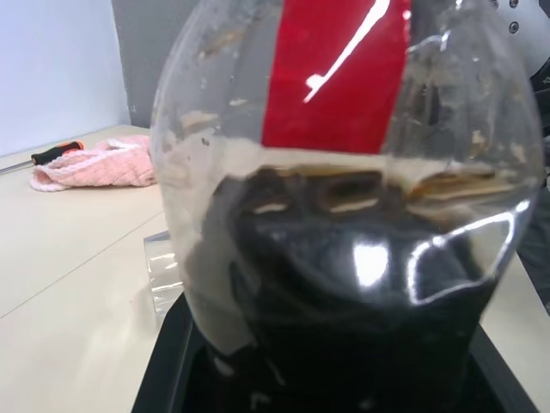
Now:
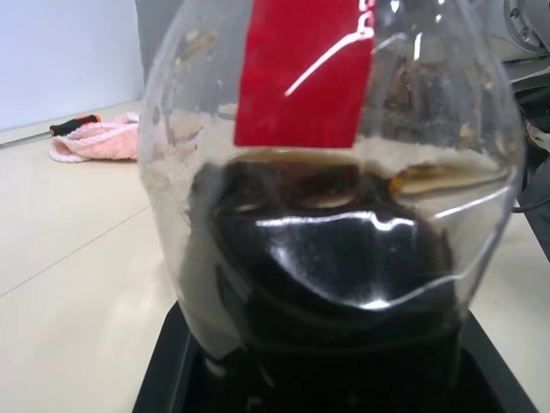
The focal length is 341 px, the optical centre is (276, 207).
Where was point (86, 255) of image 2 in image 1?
[64, 286]
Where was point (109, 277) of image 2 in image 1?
[87, 308]
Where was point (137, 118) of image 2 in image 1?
[118, 144]
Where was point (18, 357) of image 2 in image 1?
out of view
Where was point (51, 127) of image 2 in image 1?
[33, 156]
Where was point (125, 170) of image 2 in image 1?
[106, 197]
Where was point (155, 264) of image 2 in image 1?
[134, 293]
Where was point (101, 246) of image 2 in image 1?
[80, 277]
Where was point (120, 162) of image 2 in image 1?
[102, 188]
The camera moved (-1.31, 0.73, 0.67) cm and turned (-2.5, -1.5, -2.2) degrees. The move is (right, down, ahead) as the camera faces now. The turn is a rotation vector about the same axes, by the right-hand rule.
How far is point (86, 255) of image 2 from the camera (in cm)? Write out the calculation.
In image 1: (64, 286)
Lens distortion: small
With the camera's turn undone = (64, 286) rotated by (2.5, 1.5, 2.2) degrees = (75, 262)
Disparity in x = 75 − 86 = -11 px
Pixels from centre = 75 − 276 = -201 px
Depth = (focal length × move right − pixels from centre × move ahead) / disparity = (341 × (-1.31) − (-201) × 0.67) / (-11) = (-446.71 − (-134.67)) / (-11) = -312.04 / (-11) = 28.4 cm
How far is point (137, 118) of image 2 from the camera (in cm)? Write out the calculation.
In image 1: (118, 144)
Lens distortion: small
With the camera's turn undone = (118, 144) rotated by (2.5, 1.5, 2.2) degrees = (130, 123)
Disparity in x = 130 − 137 = -7 px, too small to triangulate
Estimated depth ≈ 51.2 cm
